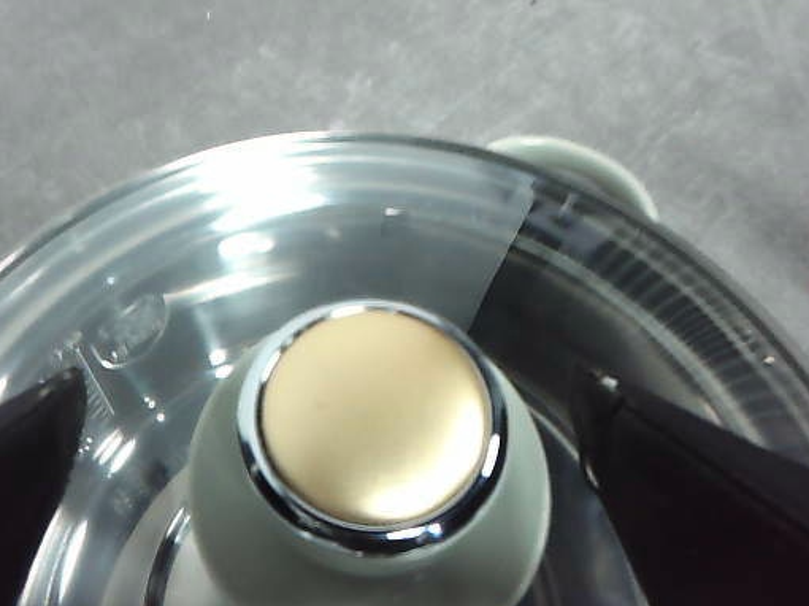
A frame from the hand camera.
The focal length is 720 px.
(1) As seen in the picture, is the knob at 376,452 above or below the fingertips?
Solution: Below.
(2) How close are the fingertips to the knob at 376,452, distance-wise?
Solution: About 1.7 cm.
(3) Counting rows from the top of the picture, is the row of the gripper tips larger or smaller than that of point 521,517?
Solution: Smaller.
